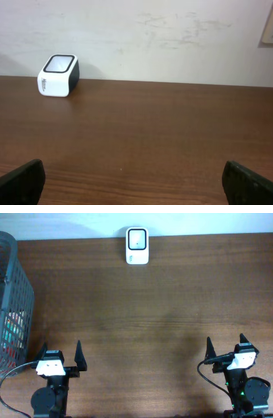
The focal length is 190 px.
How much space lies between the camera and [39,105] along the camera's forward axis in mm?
482

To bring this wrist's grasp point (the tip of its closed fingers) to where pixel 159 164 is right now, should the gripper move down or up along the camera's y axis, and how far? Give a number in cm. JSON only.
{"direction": "down", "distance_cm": 7.2}

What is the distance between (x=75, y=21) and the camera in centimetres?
55.9

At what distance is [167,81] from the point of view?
2.094 feet

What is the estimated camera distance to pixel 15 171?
0.247 feet

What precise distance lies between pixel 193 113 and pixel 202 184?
8.21 inches

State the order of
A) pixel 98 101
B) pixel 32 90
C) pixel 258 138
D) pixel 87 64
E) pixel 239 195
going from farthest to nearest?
pixel 87 64
pixel 32 90
pixel 98 101
pixel 258 138
pixel 239 195

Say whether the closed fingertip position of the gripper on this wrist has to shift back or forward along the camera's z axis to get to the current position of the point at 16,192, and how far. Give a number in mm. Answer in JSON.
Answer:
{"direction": "back", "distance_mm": 23}

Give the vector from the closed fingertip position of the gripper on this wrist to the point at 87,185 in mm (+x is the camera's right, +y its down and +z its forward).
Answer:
(-73, 92, 184)

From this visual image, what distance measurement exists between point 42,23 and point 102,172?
1.663 ft

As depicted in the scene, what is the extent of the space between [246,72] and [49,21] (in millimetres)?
655

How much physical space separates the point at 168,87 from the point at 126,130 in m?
0.254

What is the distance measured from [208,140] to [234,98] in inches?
9.34

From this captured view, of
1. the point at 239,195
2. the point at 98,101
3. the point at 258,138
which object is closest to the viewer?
the point at 239,195

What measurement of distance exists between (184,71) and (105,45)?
0.890ft

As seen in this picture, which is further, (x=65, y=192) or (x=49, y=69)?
(x=49, y=69)

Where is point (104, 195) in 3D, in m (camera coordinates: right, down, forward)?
(-0.047, 0.134, 0.266)

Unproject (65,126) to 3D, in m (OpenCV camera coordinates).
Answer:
(-0.158, 0.052, 0.406)

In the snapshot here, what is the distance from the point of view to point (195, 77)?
2.055 ft

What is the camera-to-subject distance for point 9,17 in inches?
22.13

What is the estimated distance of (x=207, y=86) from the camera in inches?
24.24

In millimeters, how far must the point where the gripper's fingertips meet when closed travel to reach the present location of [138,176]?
217

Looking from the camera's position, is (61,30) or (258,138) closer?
(258,138)

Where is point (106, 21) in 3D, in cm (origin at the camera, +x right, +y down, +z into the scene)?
(-9.0, -24.4, 55.4)

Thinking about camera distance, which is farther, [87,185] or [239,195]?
[87,185]

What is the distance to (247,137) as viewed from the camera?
0.390 m

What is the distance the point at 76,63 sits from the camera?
55.0cm
